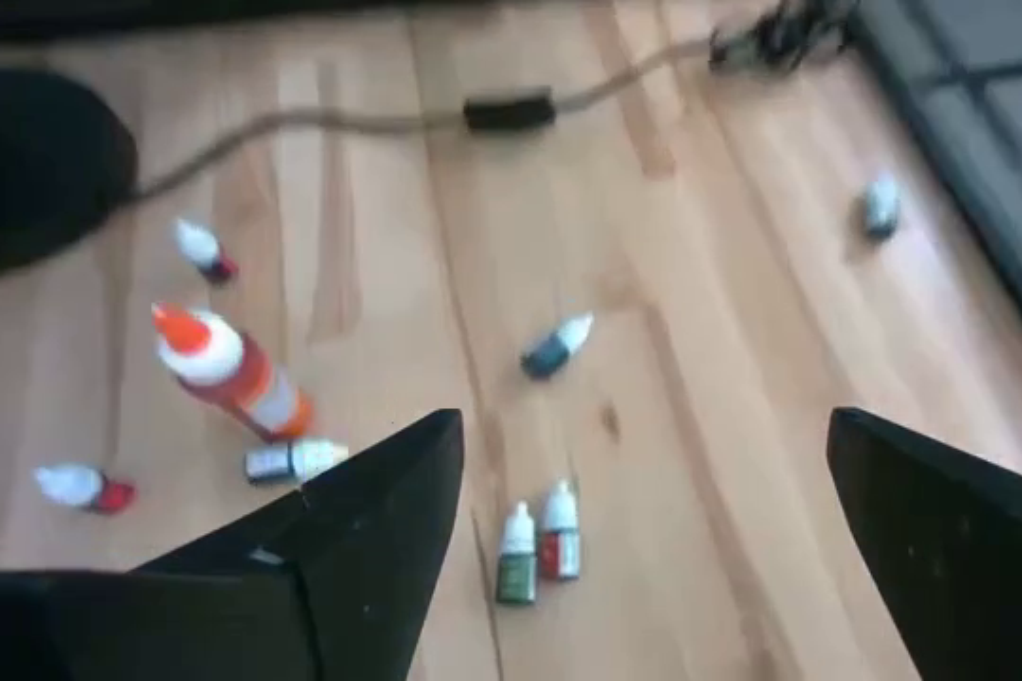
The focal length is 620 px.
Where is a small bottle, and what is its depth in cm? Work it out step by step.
Location: (515, 560)
Opposite edges: (516, 507), (516, 604)
Span in pixels = 604 - 507 = 97 px
True span ≈ 4.6 cm
Depth = focal length * true span / span in pixels = 620 * 4.6 / 97 = 29.4 cm
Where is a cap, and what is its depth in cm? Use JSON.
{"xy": [182, 330], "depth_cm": 24.1}
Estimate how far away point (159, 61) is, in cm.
44.2
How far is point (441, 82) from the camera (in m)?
0.456
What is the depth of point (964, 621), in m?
0.077
